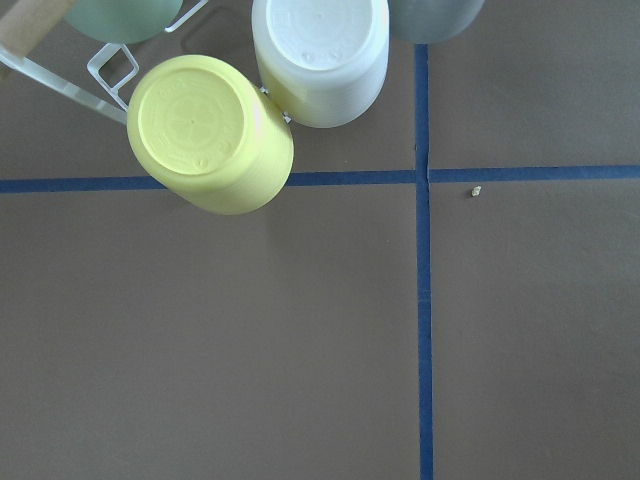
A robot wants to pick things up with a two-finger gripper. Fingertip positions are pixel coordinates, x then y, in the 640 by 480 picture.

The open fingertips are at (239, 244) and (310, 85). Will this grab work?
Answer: No

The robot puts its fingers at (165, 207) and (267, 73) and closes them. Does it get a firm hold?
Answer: Yes

